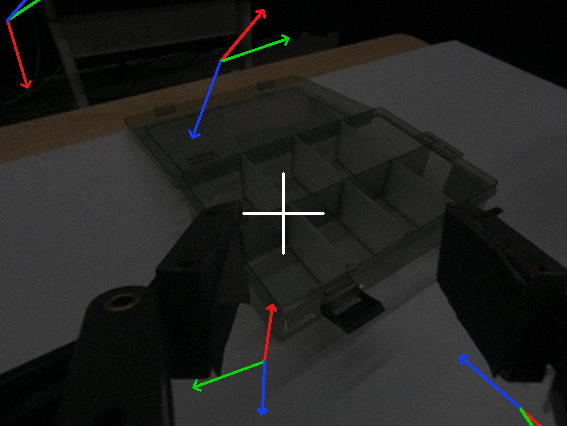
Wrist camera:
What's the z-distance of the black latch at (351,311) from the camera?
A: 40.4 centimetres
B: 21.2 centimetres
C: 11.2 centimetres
B: 21.2 centimetres
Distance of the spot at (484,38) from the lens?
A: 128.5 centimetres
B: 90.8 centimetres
B: 90.8 centimetres
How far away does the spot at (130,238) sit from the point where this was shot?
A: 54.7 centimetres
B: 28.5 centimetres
B: 28.5 centimetres
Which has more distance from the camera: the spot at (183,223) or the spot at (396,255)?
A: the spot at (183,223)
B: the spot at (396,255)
A: the spot at (183,223)
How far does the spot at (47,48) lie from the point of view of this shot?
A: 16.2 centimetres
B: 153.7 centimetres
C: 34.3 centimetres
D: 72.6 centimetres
B: 153.7 centimetres
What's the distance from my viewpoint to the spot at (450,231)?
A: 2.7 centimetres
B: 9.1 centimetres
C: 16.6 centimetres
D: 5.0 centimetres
B: 9.1 centimetres
